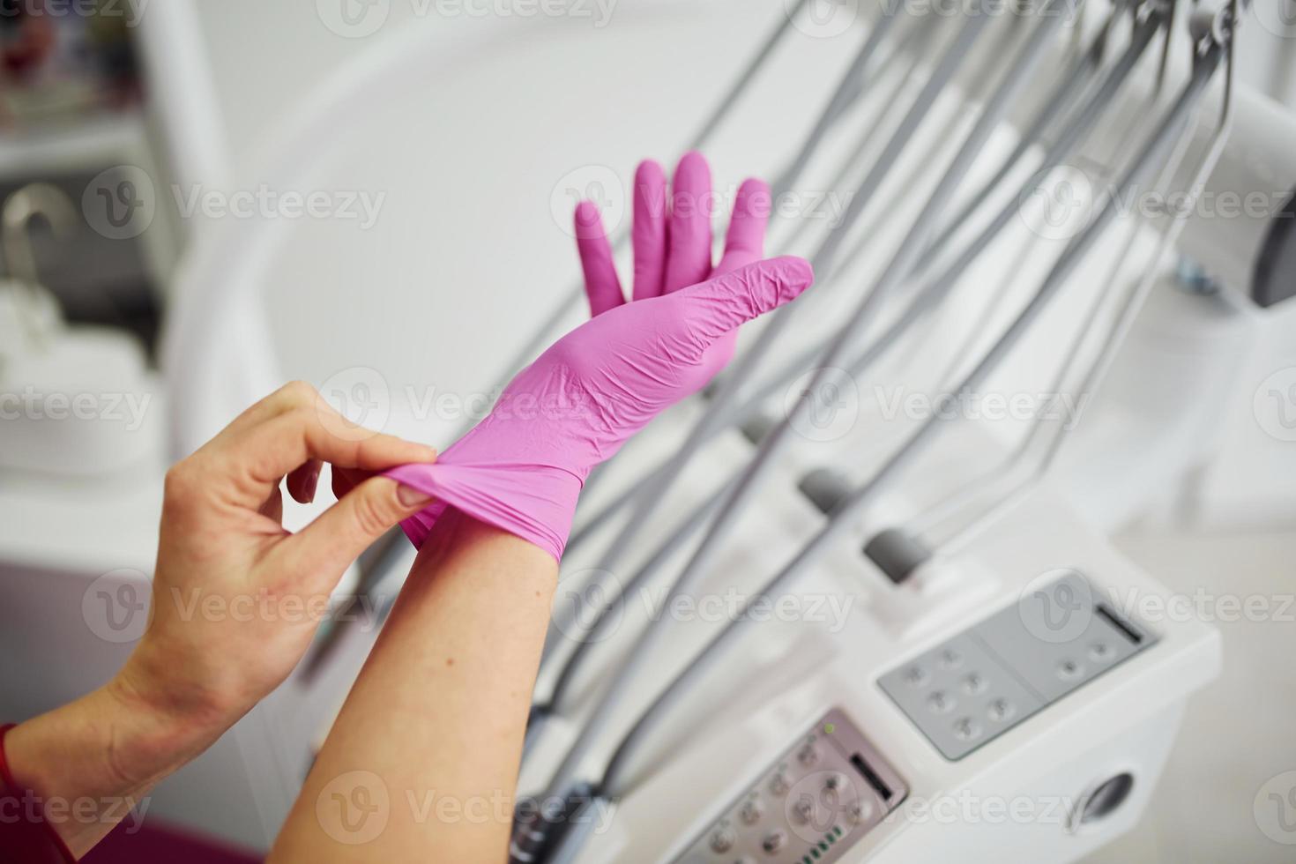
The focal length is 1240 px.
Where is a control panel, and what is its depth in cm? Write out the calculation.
Location: (1012, 665)
Edge pixels: (909, 717), (1116, 613)
Apparent span = √((1116 - 909)² + (717 - 613)²) = 232 px
Physical span ≈ 12.0 cm
Depth = focal length · physical span / apparent span = 1240 · 12.0 / 232 = 64.1 cm
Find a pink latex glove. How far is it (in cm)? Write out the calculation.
Location: (614, 361)
Edge pixels: (419, 543), (765, 189)
Apparent span = √((765 - 419)² + (543 - 189)²) = 495 px
Physical span ≈ 22.0 cm
Depth = focal length · physical span / apparent span = 1240 · 22.0 / 495 = 55.1 cm
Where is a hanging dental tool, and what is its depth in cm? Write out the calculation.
Location: (924, 435)
Edge pixels: (600, 792), (1229, 33)
Apparent span = √((1229 - 600)² + (792 - 33)²) = 986 px
Physical span ≈ 50.5 cm
Depth = focal length · physical span / apparent span = 1240 · 50.5 / 986 = 63.5 cm
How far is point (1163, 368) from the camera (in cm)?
81.5
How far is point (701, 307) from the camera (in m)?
0.548
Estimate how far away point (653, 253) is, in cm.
62.7
